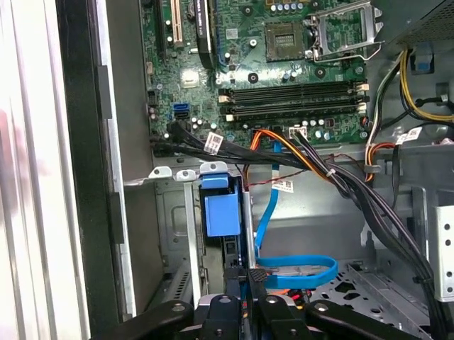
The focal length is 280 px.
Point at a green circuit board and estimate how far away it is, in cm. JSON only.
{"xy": [246, 26], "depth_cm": 31.4}
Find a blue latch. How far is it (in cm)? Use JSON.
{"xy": [221, 207], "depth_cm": 18.0}
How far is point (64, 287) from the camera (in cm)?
34.9
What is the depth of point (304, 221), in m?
0.341
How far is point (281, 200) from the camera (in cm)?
34.1
